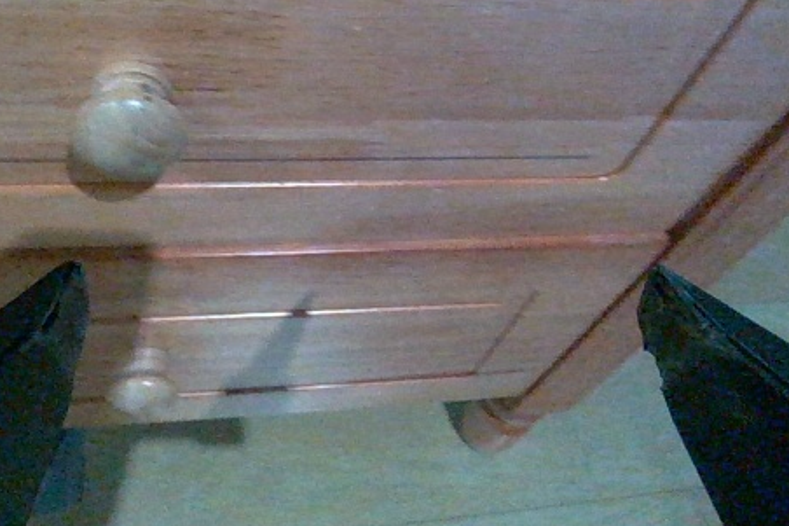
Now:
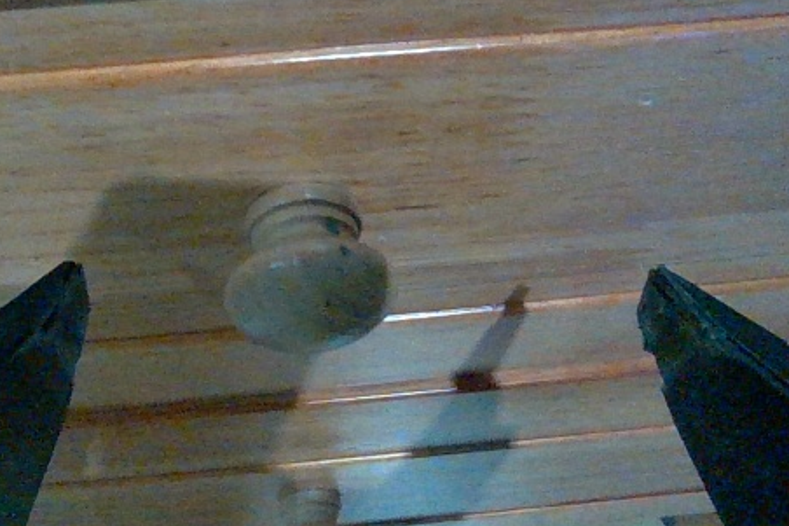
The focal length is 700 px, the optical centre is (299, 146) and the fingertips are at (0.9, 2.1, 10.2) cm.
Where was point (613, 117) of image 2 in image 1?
[337, 36]
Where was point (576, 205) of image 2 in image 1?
[321, 100]
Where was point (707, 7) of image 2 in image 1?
out of view
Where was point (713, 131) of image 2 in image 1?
[404, 55]
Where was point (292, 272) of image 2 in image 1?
[111, 109]
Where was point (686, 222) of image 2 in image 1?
[400, 123]
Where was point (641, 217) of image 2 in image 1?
[368, 115]
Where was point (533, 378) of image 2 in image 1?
[314, 249]
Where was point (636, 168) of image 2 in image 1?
[358, 76]
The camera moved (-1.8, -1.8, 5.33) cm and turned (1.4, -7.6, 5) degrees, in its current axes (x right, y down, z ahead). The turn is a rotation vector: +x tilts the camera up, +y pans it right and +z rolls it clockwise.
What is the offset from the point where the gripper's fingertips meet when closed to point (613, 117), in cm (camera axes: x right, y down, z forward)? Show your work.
In image 1: (337, 36)
Lens distortion: small
Corrected for the turn = (337, 36) rotated by (-1.4, 7.6, -5) degrees = (422, 45)
Shift in x = 422 - 613 = -191 px
Pixels from centre = 422 - 299 = 123 px
Depth = (focal length · move right - pixels from centre · move ahead) / shift = (700 · (-1.8) - 123 · 5.33) / (-191) = (-1260 - 655.59) / (-191) = -1915.59 / (-191) = 10.0 cm
Right of the camera = (x - centre x) · depth / focal length = (613 - 299) · 10.0 / 700 = 4.5 cm
Down from the camera = (y - centre y) · depth / focal length = (117 - 146) · 10.0 / 700 = -0.4 cm
Offset = (right, down, depth) - fingertips = (4.5, -0.4, 10.0) - (0.9, 2.1, 10.2) = (3.6, -2.5, -0.2) cm
Would closing now pinch that exact spot? no
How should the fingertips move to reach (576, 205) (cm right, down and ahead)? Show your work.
In image 1: (321, 100)
Lens distortion: small
Corrected for the turn = (321, 100) rotated by (-1.4, 7.6, -5) degrees = (411, 111)
Shift in x = 411 - 576 = -165 px
Pixels from centre = 411 - 299 = 112 px
Depth = (focal length · move right - pixels from centre · move ahead) / shift = (700 · (-1.8) - 112 · 5.33) / (-165) = (-1260 - 596.96) / (-165) = -1856.96 / (-165) = 11.3 cm
Right of the camera = (x - centre x) · depth / focal length = (576 - 299) · 11.3 / 700 = 4.5 cm
Down from the camera = (y - centre y) · depth / focal length = (205 - 146) · 11.3 / 700 = 1.0 cm
Offset = (right, down, depth) - fingertips = (4.5, 1.0, 11.3) - (0.9, 2.1, 10.2) = (3.6, -1.1, 1.1) cm
Would closing now pinch that exact spot? no
